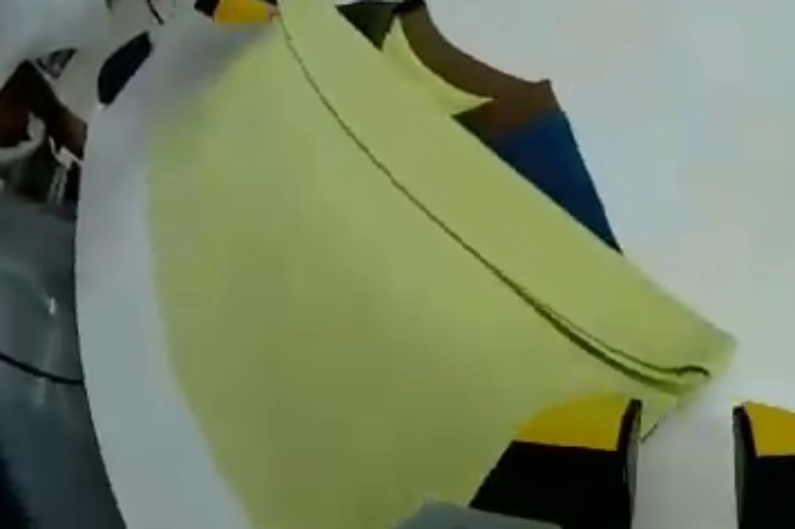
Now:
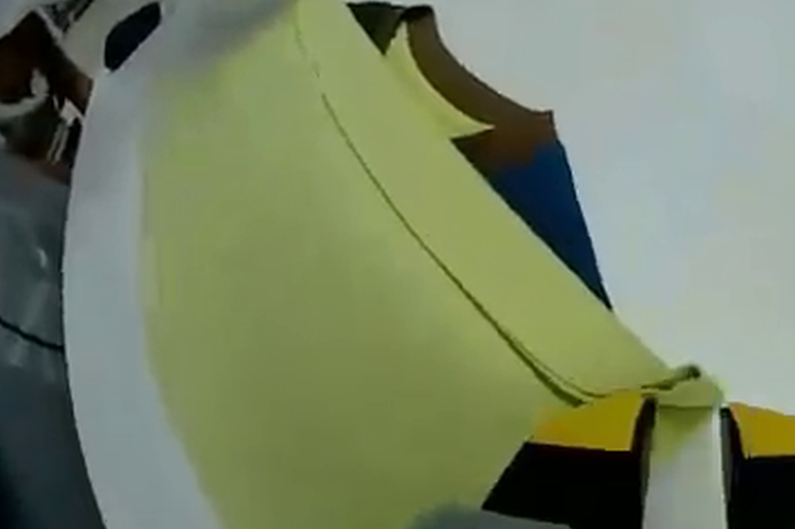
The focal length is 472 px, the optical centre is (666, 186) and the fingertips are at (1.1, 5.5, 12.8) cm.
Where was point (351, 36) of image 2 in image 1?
[345, 36]
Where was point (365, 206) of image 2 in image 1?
[373, 193]
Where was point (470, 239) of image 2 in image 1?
[478, 205]
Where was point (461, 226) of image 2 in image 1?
[468, 193]
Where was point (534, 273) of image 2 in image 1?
[543, 230]
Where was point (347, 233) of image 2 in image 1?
[355, 214]
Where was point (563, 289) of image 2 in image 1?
[573, 242]
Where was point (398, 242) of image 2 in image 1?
[410, 221]
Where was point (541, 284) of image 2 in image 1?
[551, 240]
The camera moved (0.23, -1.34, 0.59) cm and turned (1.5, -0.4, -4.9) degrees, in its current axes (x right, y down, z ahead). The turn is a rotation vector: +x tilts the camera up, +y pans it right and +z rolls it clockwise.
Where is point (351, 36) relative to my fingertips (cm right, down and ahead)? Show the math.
Same point in image 1: (345, 36)
Lens distortion: too large to triangulate
Estimated depth ≈ 22.9 cm
Right of the camera ≈ -19.1 cm
Down from the camera ≈ -9.1 cm
Offset = (right, down, depth) - fingertips = (-19.1, -9.1, 22.9) - (1.1, 5.5, 12.8) = (-20.2, -14.6, 10.1) cm
Would closing now pinch that exact spot? no
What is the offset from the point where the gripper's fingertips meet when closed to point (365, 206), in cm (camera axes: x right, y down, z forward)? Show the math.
Same point in image 1: (373, 193)
Lens distortion: too large to triangulate
Estimated depth ≈ 16.7 cm
Right of the camera ≈ -12.5 cm
Down from the camera ≈ 0.8 cm
Offset = (right, down, depth) - fingertips = (-12.5, 0.8, 16.7) - (1.1, 5.5, 12.8) = (-13.6, -4.7, 3.9) cm
Would closing now pinch that exact spot? no
